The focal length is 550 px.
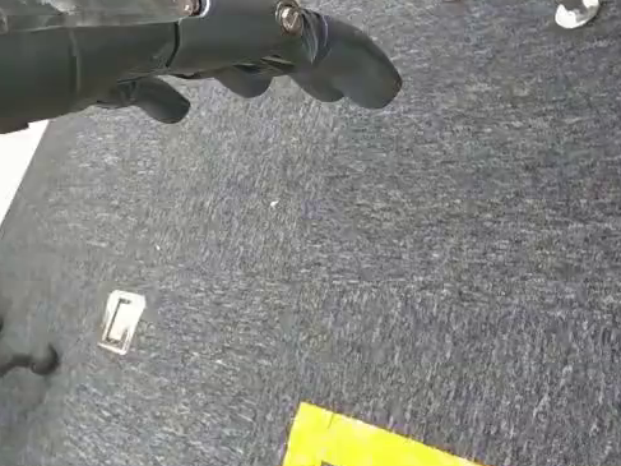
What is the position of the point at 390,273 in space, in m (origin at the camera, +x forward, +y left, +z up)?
(0.646, -0.091, -0.048)

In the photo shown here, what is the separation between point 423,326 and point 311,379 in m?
0.151

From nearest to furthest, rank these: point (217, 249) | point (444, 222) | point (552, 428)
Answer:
point (552, 428) → point (444, 222) → point (217, 249)

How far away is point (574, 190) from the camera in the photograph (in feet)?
1.868

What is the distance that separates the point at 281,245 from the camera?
0.760 metres

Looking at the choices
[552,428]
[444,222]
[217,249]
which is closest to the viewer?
[552,428]

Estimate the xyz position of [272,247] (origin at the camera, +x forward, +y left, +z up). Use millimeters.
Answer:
(769, 56, -20)

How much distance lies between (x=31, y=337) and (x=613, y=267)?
1028 mm

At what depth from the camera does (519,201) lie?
597mm

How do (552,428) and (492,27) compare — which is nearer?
(552,428)

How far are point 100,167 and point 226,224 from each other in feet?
1.512

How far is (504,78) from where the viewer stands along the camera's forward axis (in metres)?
0.663

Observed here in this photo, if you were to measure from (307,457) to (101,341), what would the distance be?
1.594 feet

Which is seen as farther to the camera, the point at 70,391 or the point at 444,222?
the point at 70,391

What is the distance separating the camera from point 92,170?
1.159 meters

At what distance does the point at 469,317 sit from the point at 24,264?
1020 mm

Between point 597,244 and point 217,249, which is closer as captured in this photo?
point 597,244

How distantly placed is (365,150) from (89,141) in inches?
29.97

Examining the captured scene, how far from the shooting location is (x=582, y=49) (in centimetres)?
62.4

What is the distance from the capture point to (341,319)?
2.166 feet

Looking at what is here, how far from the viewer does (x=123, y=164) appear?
1.097m

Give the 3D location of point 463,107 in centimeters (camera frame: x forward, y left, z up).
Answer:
(67.9, -18.1, 15.0)

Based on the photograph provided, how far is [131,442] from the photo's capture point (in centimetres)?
79.5
